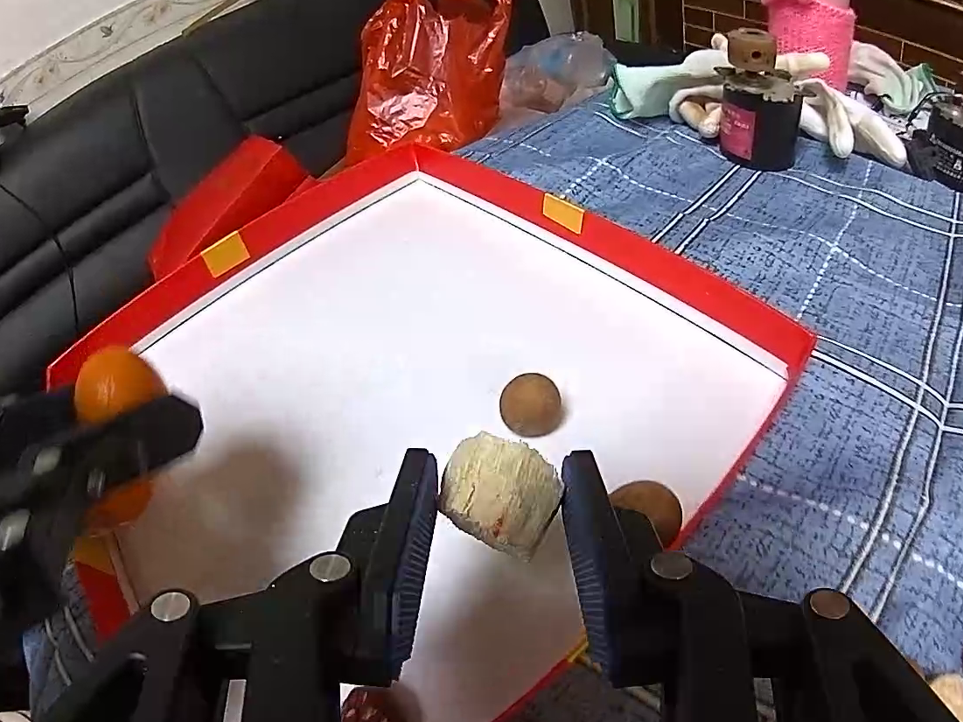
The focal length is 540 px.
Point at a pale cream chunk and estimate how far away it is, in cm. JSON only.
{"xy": [498, 494], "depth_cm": 10.8}
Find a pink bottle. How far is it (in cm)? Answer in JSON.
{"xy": [812, 14], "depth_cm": 32.7}
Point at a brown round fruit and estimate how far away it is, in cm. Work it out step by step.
Location: (529, 403)
Edges: (521, 374), (540, 436)
Size in pixels = sqrt((540 - 521)^2 + (436 - 374)^2) = 65 px
Real size: about 2.3 cm
Distance from the camera = focal length * real size / size in pixels = 540 * 2.3 / 65 = 19.1 cm
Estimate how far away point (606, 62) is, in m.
1.021
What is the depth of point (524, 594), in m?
0.154
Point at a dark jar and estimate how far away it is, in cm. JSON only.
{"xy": [758, 118], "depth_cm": 30.2}
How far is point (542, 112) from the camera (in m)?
0.945
